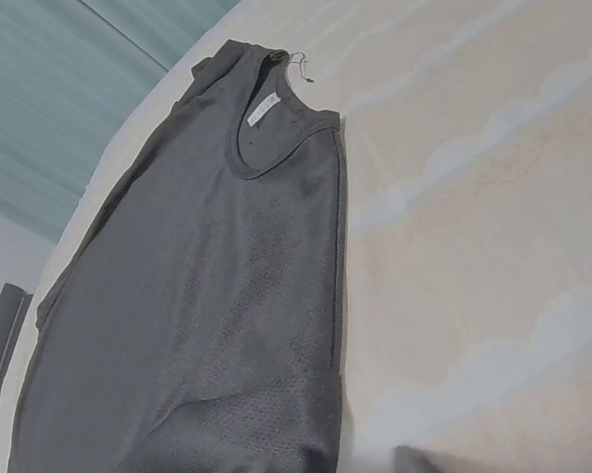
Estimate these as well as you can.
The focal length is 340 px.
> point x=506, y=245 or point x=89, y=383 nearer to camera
Point x=506, y=245
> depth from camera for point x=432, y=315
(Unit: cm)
Roughly 9.9 cm
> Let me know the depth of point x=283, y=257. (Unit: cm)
Roughly 15.7 cm
